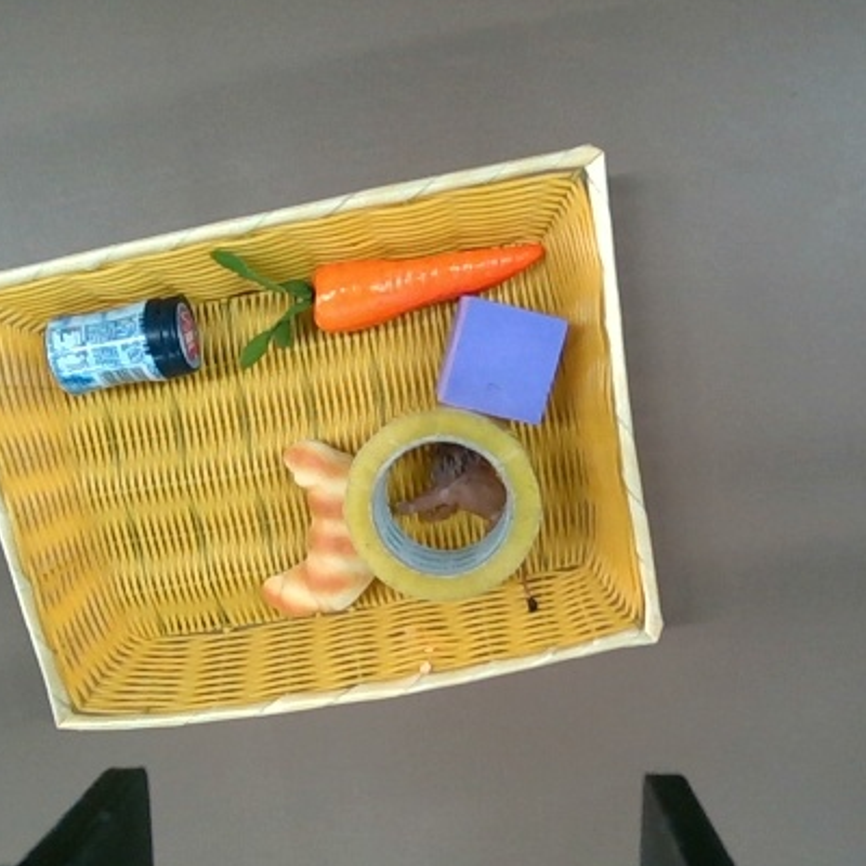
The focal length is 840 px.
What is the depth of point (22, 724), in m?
0.591
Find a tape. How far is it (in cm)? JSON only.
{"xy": [427, 572], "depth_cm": 48.8}
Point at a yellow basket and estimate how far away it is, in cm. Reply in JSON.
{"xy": [148, 505], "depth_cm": 55.7}
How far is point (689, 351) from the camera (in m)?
0.532
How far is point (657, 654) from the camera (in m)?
0.572
